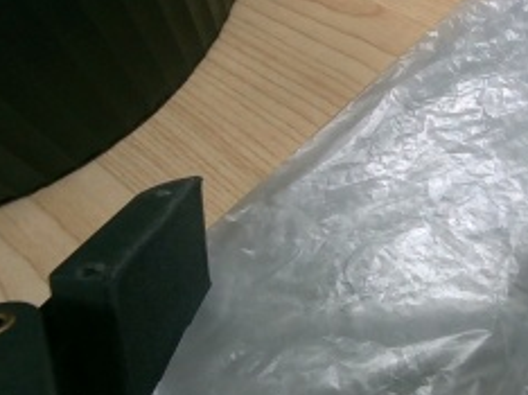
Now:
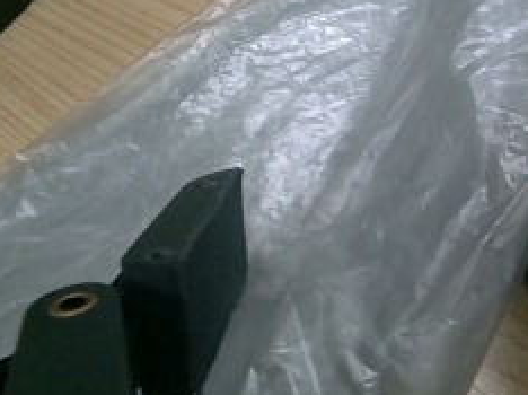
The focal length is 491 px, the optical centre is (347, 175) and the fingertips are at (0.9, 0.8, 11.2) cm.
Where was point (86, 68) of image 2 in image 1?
[271, 119]
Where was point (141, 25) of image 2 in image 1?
[316, 74]
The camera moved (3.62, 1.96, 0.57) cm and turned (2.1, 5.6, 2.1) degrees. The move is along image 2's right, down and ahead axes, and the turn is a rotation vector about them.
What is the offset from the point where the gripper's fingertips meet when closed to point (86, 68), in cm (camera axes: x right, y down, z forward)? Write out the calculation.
In image 1: (271, 119)
Lens distortion: small
With the camera's turn undone = (271, 119) rotated by (-2.1, -5.6, -2.1) degrees = (220, 140)
Shift in x = 220 − 86 = 134 px
Pixels from centre = 220 − 347 = -127 px
Depth = (focal length × move right − pixels from centre × move ahead) / shift = (491 × 3.62 − (-127) × 0.57) / 134 = (1777.42 − (-72.39)) / 134 = 1849.81 / 134 = 13.8 cm
Right of the camera = (x − centre x) × depth / focal length = (86 − 347) × 13.8 / 491 = -7.3 cm
Down from the camera = (y − centre y) × depth / focal length = (68 − 175) × 13.8 / 491 = -3.0 cm
From the fingertips = (right, down, depth) − fingertips = (-7.3, -3.0, 13.8) − (0.9, 0.8, 11.2) = (-8.2, -3.8, 2.6) cm
If I closed now, would that point be between the fingertips? no
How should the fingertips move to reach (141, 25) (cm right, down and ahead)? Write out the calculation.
In image 1: (316, 74)
Lens distortion: small
With the camera's turn undone = (316, 74) rotated by (-2.1, -5.6, -2.1) degrees = (264, 94)
Shift in x = 264 − 141 = 123 px
Pixels from centre = 264 − 347 = -83 px
Depth = (focal length × move right − pixels from centre × move ahead) / shift = (491 × 3.62 − (-83) × 0.57) / 123 = (1777.42 − (-47.31)) / 123 = 1824.73 / 123 = 14.8 cm
Right of the camera = (x − centre x) × depth / focal length = (141 − 347) × 14.8 / 491 = -6.2 cm
Down from the camera = (y − centre y) × depth / focal length = (25 − 175) × 14.8 / 491 = -4.5 cm
From the fingertips = (right, down, depth) − fingertips = (-6.2, -4.5, 14.8) − (0.9, 0.8, 11.2) = (-7.1, -5.3, 3.6) cm
If I closed now, would that point be between the fingertips? no
